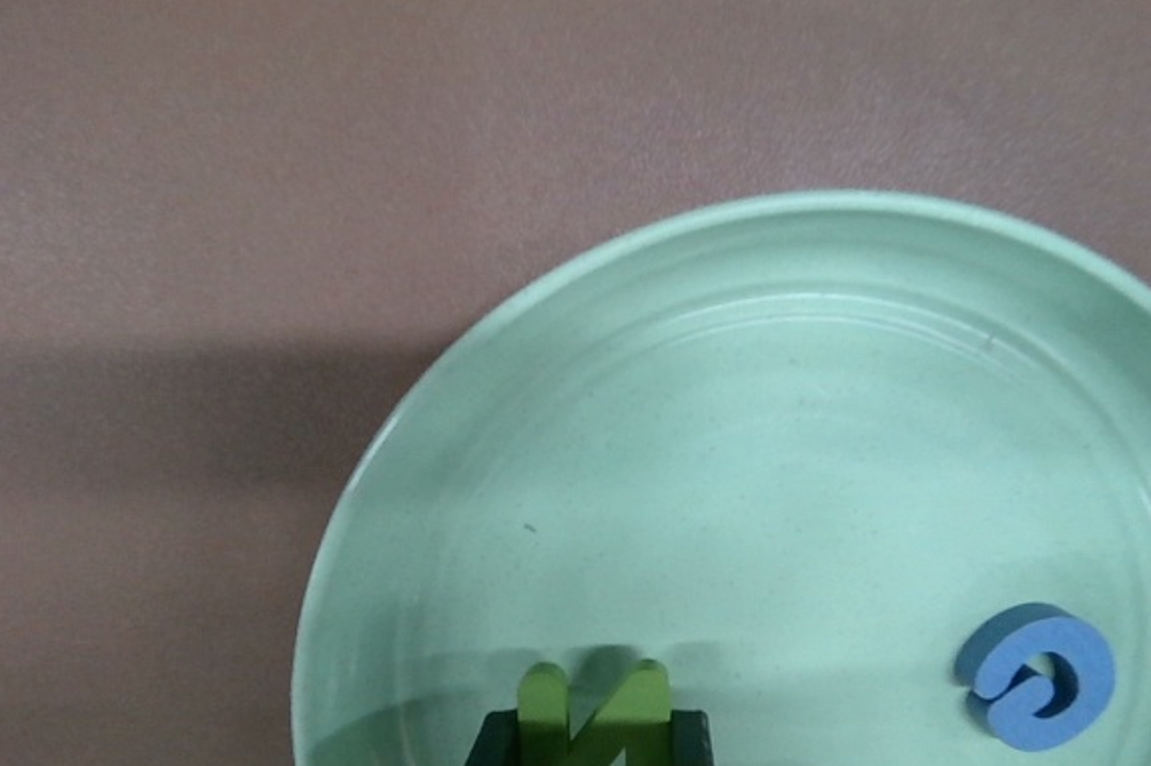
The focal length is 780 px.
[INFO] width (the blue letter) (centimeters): 2.8
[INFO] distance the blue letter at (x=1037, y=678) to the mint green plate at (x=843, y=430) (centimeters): 6.8
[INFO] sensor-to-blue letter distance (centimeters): 16.4
